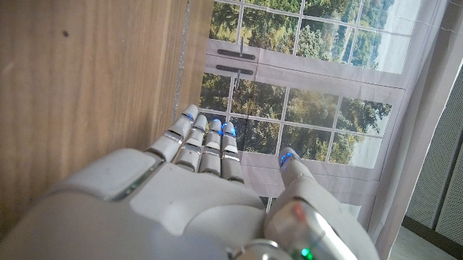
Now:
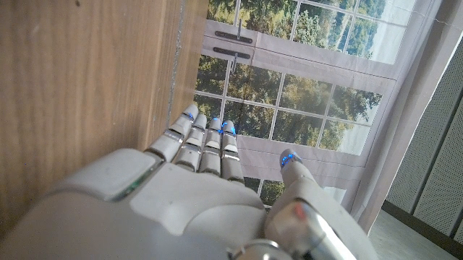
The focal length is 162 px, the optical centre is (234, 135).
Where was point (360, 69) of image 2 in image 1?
[367, 80]
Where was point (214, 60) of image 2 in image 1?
[217, 77]
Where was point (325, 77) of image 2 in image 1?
[331, 89]
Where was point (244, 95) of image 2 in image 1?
[249, 111]
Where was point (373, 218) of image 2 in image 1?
[393, 237]
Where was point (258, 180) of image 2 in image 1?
[266, 198]
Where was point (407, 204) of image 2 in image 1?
[428, 218]
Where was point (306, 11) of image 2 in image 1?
[307, 26]
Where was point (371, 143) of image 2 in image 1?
[384, 155]
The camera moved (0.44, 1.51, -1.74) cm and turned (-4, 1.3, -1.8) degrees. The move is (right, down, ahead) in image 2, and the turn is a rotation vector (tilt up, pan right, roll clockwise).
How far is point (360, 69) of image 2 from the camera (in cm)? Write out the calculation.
In image 1: (367, 80)
Lens distortion: small, but non-square pixels can throw off triangulation
Estimated depth ≈ 58.5 cm
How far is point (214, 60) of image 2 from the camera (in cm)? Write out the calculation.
In image 1: (217, 77)
Lens distortion: small, but non-square pixels can throw off triangulation
Estimated depth ≈ 54.2 cm
